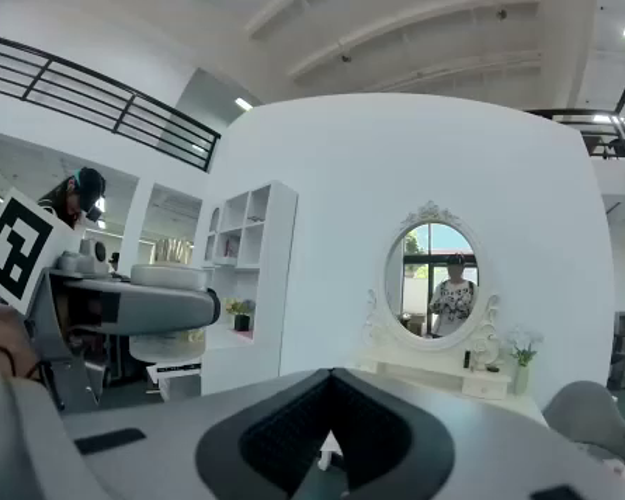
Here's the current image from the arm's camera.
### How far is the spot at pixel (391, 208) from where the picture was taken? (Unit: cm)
It's roughly 112.9 cm from the lens.

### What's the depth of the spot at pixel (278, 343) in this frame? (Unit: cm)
Depth: 147.3 cm.

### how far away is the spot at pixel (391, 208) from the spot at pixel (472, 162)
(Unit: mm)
510 mm

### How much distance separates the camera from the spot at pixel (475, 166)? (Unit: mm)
I'd say 883 mm.

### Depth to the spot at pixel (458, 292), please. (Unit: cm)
The spot at pixel (458, 292) sits about 84.2 cm away.

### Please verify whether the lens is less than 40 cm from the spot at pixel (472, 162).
no

